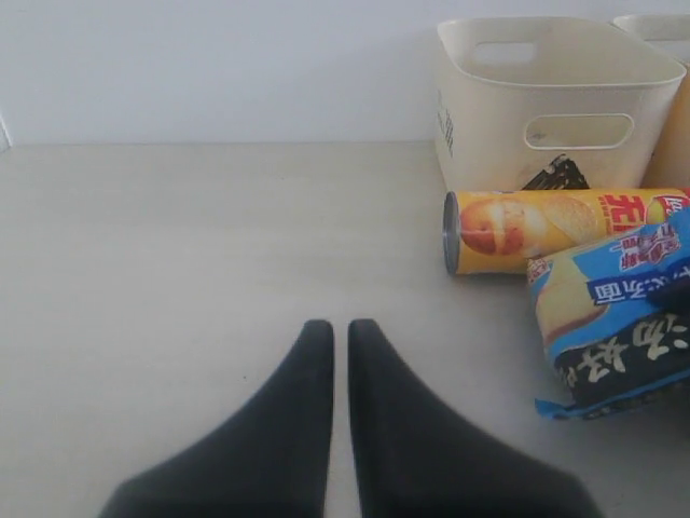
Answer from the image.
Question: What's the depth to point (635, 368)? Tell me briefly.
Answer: 25.3 cm or so.

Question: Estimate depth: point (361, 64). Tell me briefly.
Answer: That's 62.8 cm.

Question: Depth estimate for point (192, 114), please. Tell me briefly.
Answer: 66.5 cm or so.

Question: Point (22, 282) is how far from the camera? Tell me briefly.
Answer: 44.9 cm from the camera.

